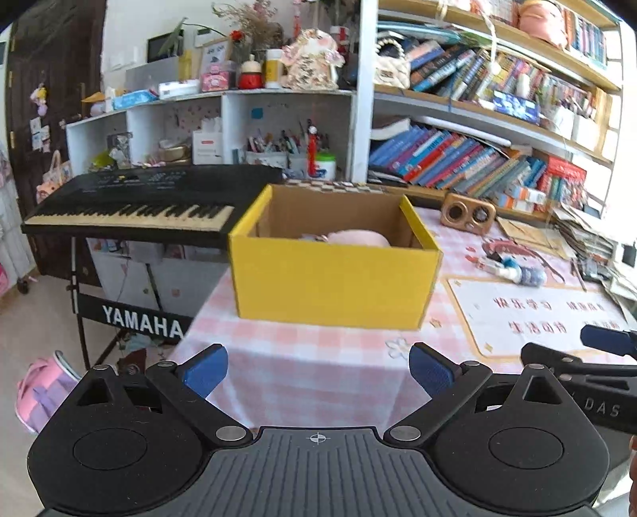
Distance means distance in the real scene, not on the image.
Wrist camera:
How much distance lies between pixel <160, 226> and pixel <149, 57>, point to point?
~912 millimeters

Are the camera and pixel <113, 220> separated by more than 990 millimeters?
No

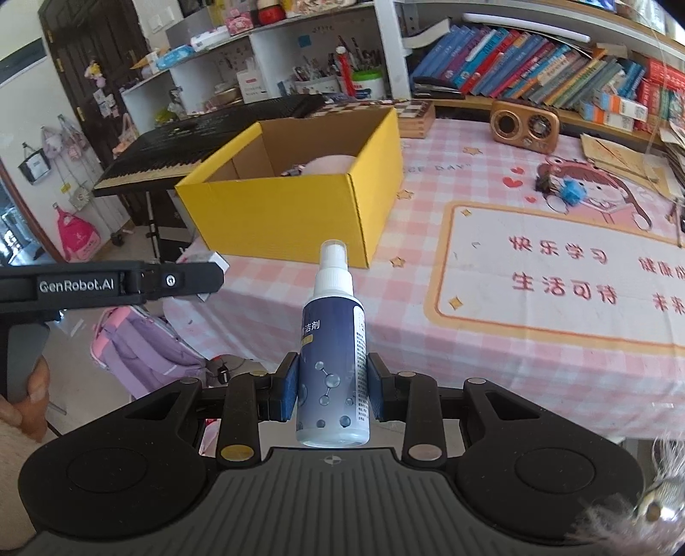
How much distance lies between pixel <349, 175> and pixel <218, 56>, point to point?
~1203 millimeters

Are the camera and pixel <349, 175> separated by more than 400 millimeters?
No

